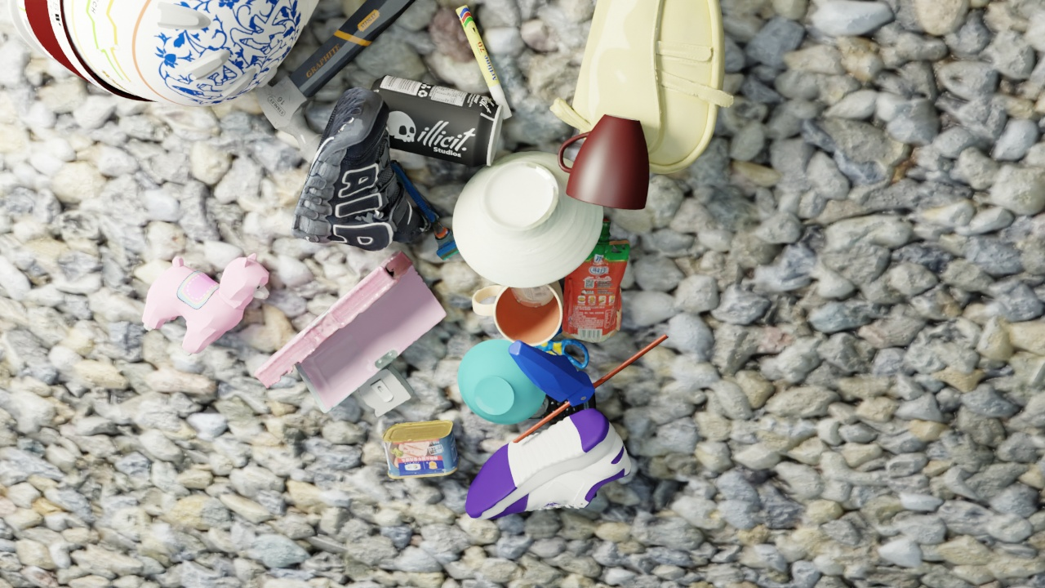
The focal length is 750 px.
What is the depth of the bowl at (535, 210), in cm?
84.8
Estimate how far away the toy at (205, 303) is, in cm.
96.7
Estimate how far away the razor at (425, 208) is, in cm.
92.8
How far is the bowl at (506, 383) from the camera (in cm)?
97.6
